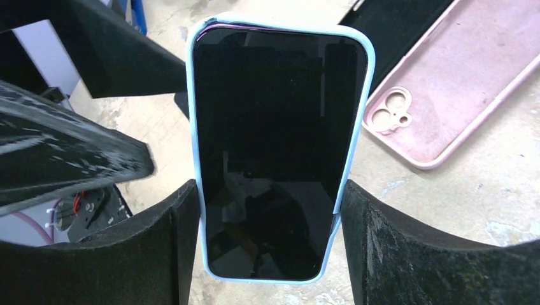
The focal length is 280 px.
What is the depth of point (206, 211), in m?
0.142
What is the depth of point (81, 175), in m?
0.105
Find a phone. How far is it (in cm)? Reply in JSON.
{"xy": [280, 146], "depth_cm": 12.5}
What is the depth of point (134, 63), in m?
0.168
